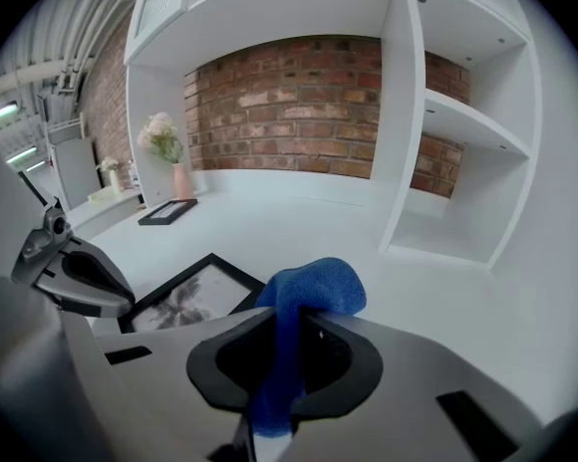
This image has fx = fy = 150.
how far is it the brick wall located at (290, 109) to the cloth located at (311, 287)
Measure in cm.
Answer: 54.2 cm
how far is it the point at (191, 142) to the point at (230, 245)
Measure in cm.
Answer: 65.2 cm
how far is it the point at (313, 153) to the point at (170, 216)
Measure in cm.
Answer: 46.4 cm
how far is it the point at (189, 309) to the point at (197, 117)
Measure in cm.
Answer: 74.6 cm
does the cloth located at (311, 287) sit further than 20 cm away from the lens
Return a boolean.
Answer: False
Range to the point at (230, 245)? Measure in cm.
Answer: 24.5 cm
